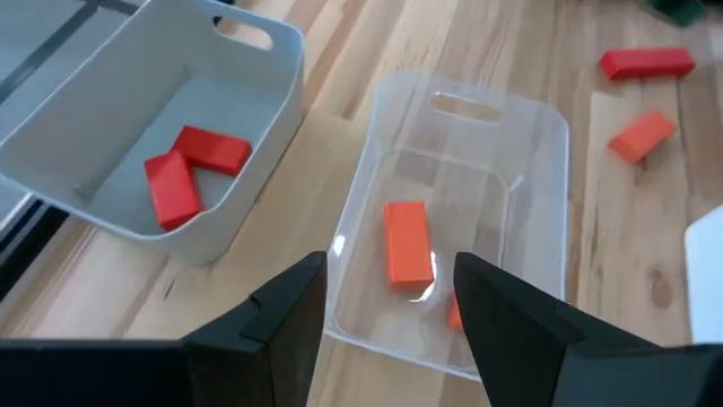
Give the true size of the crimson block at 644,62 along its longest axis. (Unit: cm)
roughly 9.7 centimeters
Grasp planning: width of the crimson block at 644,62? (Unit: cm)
roughly 3.1 centimeters
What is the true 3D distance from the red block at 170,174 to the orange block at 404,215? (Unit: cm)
roughly 18.1 centimeters
